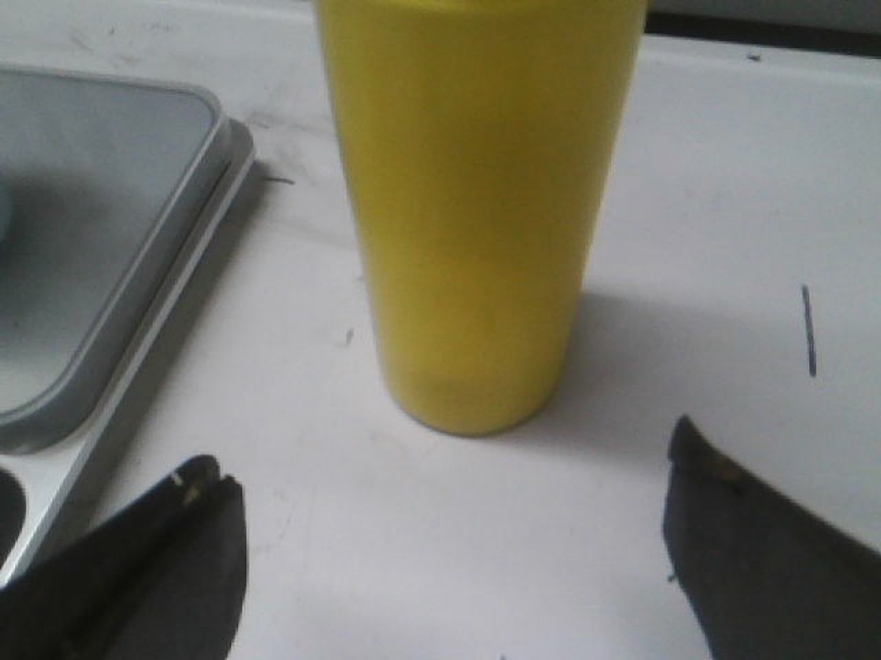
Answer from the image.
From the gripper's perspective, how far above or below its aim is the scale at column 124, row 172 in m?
0.034 metres up
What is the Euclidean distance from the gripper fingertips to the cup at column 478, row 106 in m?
0.067 metres
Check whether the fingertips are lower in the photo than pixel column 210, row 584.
no
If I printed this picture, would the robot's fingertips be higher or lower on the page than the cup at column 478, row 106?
lower
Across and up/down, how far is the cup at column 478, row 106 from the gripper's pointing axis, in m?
0.004 metres right / 0.063 metres up
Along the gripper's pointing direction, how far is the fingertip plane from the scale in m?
0.141 metres
